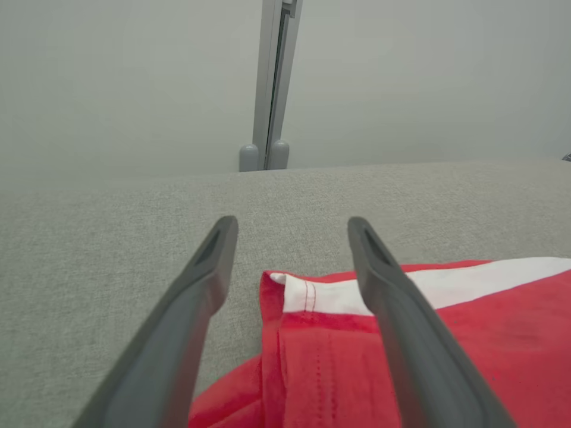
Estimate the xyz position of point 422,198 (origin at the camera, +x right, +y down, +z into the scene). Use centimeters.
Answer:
(14.4, -1.6, 29.9)

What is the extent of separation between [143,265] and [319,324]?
126mm

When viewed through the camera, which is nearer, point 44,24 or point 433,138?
point 44,24

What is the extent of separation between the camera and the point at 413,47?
1.789ft

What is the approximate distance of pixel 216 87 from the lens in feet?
1.62

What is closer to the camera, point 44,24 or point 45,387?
point 45,387

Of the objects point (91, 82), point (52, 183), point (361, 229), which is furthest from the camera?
point (52, 183)

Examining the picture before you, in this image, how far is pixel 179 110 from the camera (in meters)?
0.50

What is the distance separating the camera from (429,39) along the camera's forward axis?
54.2cm

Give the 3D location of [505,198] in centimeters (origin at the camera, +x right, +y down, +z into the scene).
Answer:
(25.6, -1.8, 32.2)

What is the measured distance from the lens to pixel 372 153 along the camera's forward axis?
698 mm

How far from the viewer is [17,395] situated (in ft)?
0.46

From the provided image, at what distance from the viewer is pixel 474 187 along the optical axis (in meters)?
0.33

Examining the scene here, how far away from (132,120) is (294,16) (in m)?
0.32

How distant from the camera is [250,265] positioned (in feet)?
0.69

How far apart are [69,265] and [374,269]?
0.21 m

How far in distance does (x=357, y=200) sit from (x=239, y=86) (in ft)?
1.11

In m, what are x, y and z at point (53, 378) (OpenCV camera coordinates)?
(-0.114, 0.081, 0.146)

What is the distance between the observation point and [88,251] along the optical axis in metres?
0.21

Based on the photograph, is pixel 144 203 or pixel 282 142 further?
pixel 282 142

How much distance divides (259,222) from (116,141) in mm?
400

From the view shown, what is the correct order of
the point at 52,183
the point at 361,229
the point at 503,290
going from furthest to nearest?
the point at 52,183
the point at 503,290
the point at 361,229
